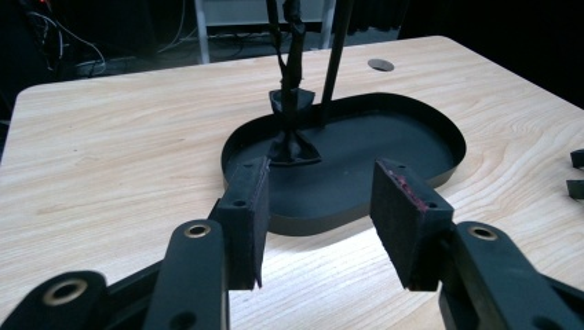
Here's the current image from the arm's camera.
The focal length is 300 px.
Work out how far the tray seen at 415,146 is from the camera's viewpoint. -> 38.6 cm.
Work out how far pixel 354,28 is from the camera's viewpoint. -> 224.8 cm.
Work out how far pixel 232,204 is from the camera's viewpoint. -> 7.5 cm.
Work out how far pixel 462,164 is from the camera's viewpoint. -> 37.3 cm.
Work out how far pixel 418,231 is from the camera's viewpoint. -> 7.3 cm.
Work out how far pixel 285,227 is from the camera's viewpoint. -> 26.8 cm.
